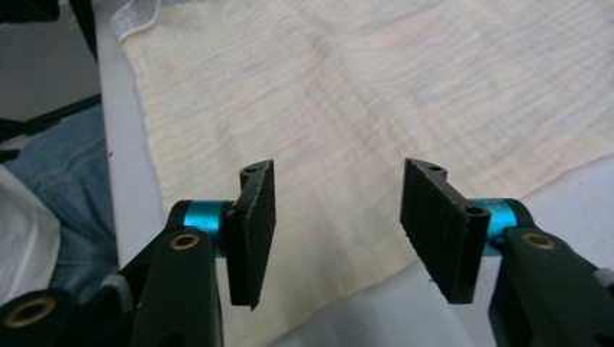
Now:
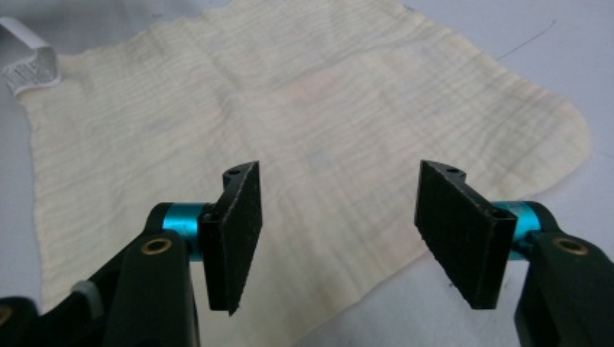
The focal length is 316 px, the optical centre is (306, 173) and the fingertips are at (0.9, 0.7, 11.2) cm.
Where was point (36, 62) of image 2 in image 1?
[135, 5]
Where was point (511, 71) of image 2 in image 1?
out of view
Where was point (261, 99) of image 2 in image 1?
[355, 42]
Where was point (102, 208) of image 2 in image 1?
[208, 139]
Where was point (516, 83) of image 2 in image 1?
out of view
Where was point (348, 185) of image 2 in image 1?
[459, 116]
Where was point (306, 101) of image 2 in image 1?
[402, 44]
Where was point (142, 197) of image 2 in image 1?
[246, 128]
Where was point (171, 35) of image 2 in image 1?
out of view
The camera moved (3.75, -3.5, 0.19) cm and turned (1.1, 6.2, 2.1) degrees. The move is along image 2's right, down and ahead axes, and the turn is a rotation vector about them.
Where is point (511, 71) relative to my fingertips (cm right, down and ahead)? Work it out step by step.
Match in image 1: out of view, so can't triangulate
Depth by eye ≈ 20.7 cm
Right of the camera ≈ 13.6 cm
Down from the camera ≈ -6.7 cm
Offset = (right, down, depth) - fingertips = (13.6, -6.7, 20.7) - (0.9, 0.7, 11.2) = (12.7, -7.4, 9.5) cm
Is that point where the fingertips would close? no
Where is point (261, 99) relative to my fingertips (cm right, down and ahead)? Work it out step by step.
Match in image 1: (355, 42)
Lens distortion: small
Without the rotation = (355, 42) rotated by (-1.1, -6.2, -2.1) degrees = (316, 49)
Shift in x = 316 - 261 = 55 px
Pixels from centre = 316 - 306 = 10 px
Depth = (focal length × move right - pixels from centre × move ahead) / shift = (316 × 3.75 - 10 × 0.19) / 55 = (1185 - 1.9) / 55 = 1183.1 / 55 = 21.5 cm
Right of the camera = (x - centre x) × depth / focal length = (261 - 306) × 21.5 / 316 = -3.1 cm
Down from the camera = (y - centre y) × depth / focal length = (99 - 173) × 21.5 / 316 = -5.0 cm
Offset = (right, down, depth) - fingertips = (-3.1, -5.0, 21.5) - (0.9, 0.7, 11.2) = (-4.0, -5.7, 10.3) cm
Is that point where the fingertips would close? no
